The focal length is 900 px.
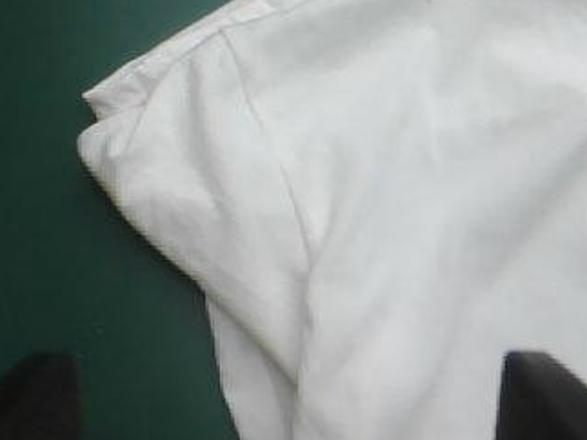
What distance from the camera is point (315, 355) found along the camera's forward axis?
37.3cm

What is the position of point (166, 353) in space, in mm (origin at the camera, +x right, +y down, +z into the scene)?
(-56, 58, 397)

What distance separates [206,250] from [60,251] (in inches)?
2.78

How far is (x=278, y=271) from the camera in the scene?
1.257ft

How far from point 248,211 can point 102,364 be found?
3.64 inches

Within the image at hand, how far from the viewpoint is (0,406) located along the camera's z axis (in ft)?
0.326

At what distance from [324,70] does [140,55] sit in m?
0.090

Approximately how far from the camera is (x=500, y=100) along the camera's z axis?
0.418 metres

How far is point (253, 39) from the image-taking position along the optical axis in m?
0.402

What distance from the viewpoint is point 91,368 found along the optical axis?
0.394 meters

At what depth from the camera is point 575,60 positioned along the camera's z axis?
42.9 centimetres

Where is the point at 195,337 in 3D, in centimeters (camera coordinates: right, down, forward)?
(-4.3, 5.2, 39.9)

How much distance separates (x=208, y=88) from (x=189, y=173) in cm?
4.1

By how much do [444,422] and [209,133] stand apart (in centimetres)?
16.1

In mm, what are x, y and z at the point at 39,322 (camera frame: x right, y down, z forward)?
(-112, 45, 397)

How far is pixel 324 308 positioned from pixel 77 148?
0.457 ft

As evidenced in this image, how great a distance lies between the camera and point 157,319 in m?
0.400

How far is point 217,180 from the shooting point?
0.385 m
